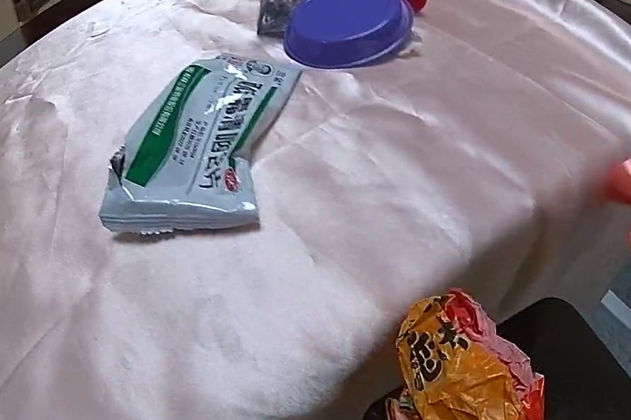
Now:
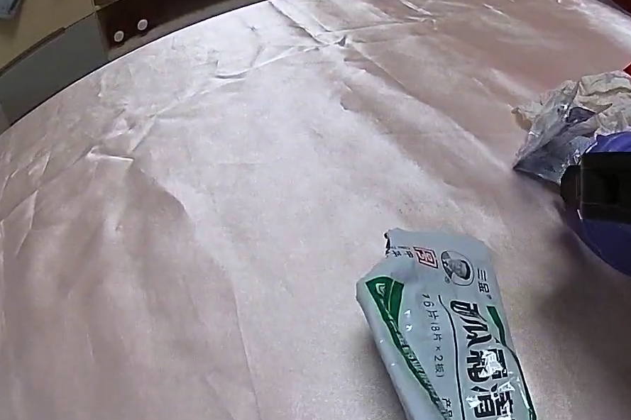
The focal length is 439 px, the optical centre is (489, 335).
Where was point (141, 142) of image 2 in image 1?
[39, 84]
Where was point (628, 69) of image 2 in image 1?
out of view
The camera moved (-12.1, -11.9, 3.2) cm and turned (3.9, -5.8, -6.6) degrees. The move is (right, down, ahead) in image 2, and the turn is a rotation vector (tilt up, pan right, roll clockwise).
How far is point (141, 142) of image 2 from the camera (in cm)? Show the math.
Match in image 1: (39, 84)
Lens distortion: too large to triangulate
Estimated depth ≈ 16.9 cm
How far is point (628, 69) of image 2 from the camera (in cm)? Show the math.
Match in image 1: out of view, so can't triangulate
Estimated depth ≈ 24.5 cm
